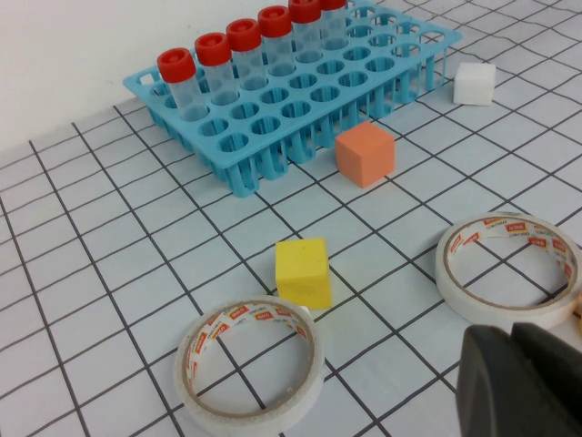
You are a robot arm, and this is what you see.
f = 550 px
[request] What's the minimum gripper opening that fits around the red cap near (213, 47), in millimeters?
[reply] 29 mm
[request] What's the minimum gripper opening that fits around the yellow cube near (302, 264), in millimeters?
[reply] 34 mm
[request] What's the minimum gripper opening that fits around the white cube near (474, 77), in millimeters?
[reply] 35 mm
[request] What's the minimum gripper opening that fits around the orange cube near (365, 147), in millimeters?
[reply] 54 mm
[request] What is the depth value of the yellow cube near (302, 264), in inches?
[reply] 14.2 in
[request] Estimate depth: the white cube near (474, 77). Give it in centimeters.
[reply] 51.6 cm
